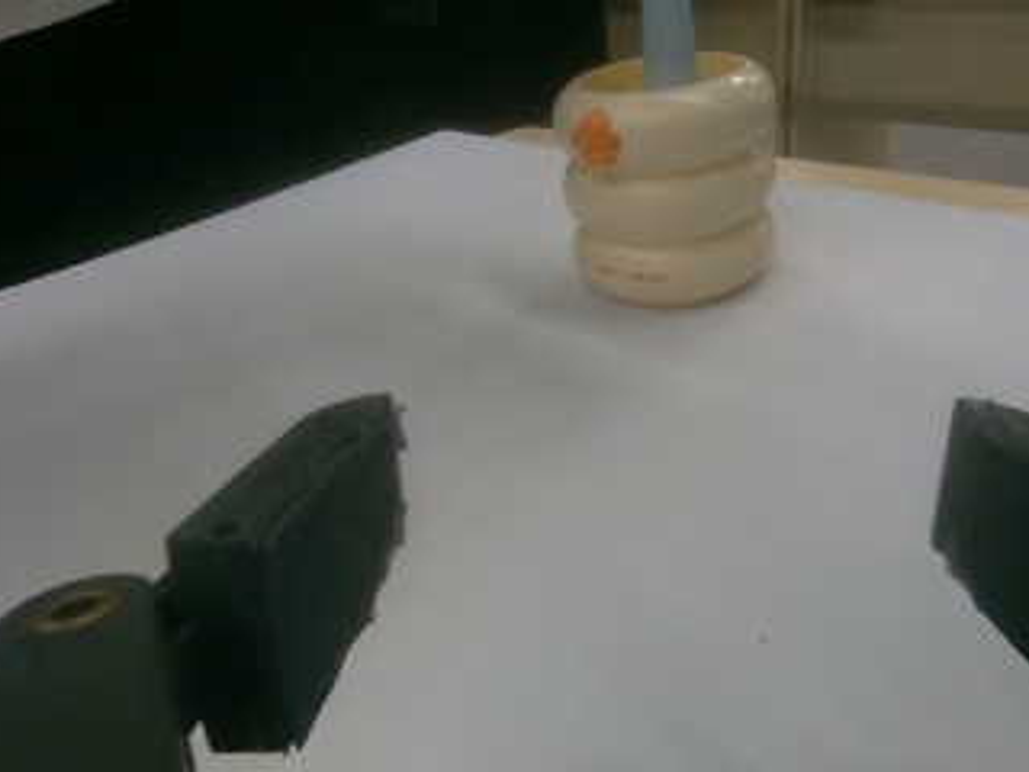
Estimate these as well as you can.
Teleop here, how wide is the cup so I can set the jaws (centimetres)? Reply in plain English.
The width of the cup is 9.4 cm.
